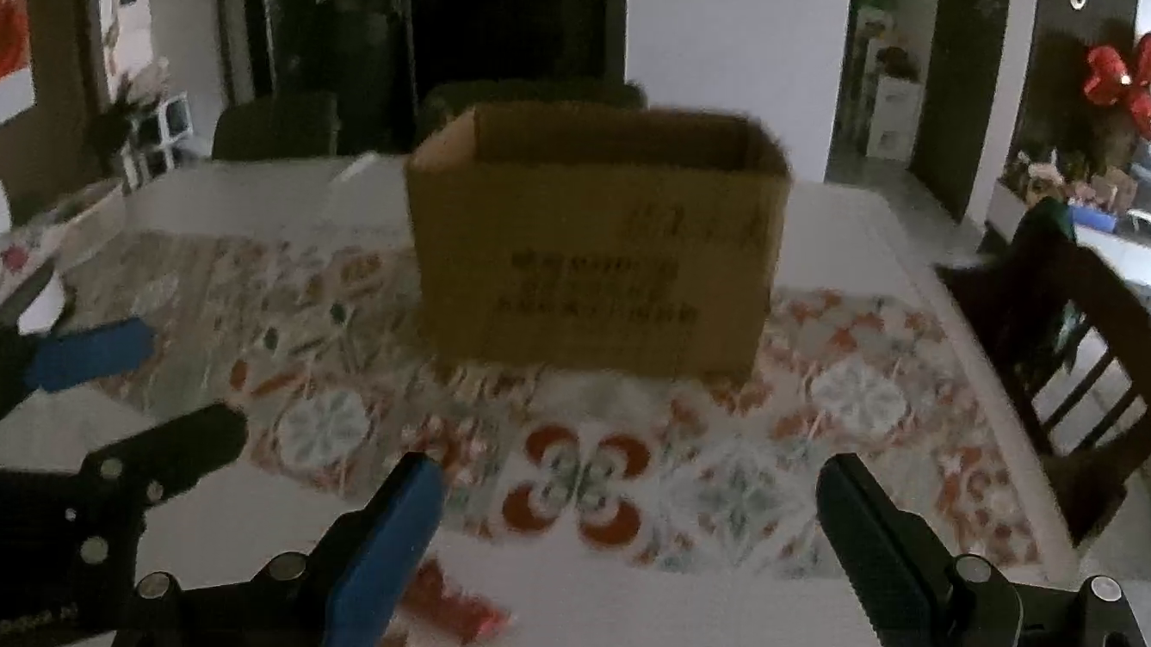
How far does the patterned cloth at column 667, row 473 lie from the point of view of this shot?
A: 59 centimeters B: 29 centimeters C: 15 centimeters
B
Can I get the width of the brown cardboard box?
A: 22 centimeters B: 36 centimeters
A
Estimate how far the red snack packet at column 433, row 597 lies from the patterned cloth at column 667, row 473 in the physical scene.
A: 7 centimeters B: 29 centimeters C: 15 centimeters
C
